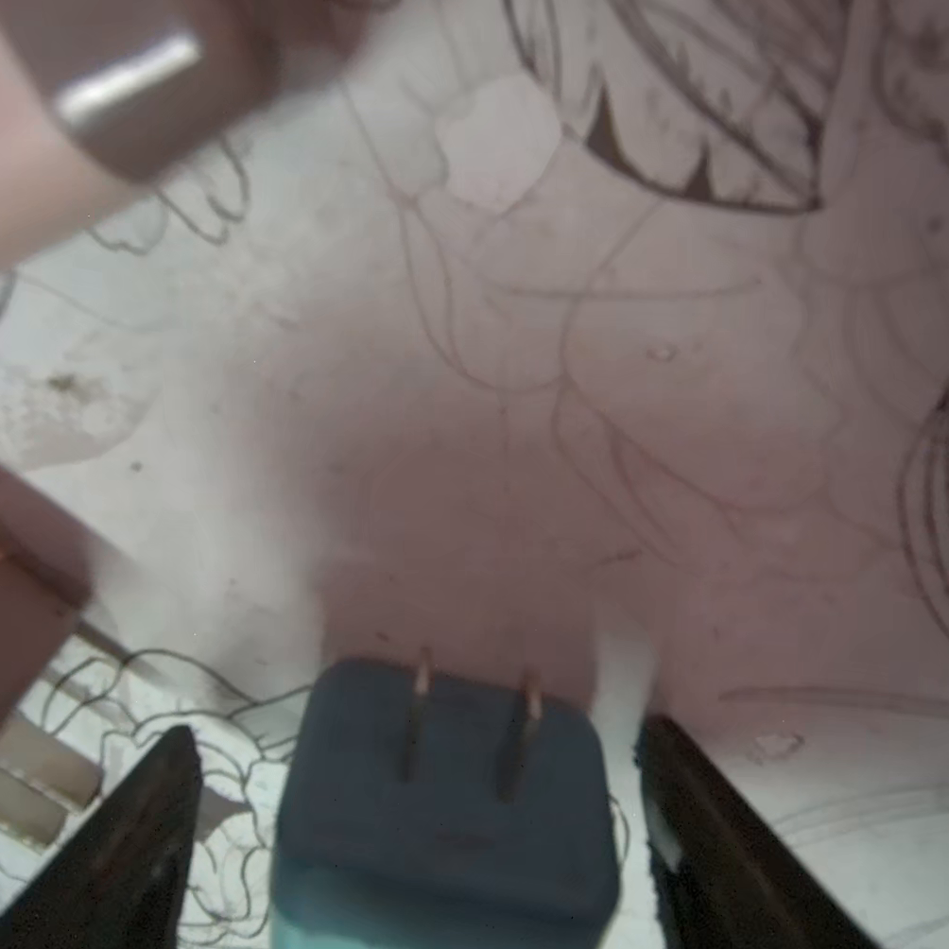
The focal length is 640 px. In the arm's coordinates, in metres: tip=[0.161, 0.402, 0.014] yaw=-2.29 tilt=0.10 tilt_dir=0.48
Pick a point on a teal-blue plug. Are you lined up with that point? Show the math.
Teal-blue plug: at (444, 871)
Where the gripper would land: (425, 765)
Error right in the image ≈ 0.004 m
Error up in the image ≈ 0.013 m, ignoring height (the point only appears below the landing spot because of the viewpoint)
Image right, in the arm's axes = (cos(yaw), sin(yaw)) = (cos(-2.29), sin(-2.29)) = (-0.659, -0.752)
Image up, in the arm's axes = (-sin(yaw), cos(yaw)) = (0.752, -0.659)
Move = error right × image right + error up × image up = 0.004 × (-0.659, -0.752) + 0.013 × (0.752, -0.659) = (0.007, -0.012) m
New position = tip + move = (0.161, 0.402) + (0.007, -0.012) = (0.168, 0.390) m
Length of the move = √(0.007² + (-0.012)²) = 0.014 m
Lined up (within 0.02 m)? 0.014 < 0.02, so yes
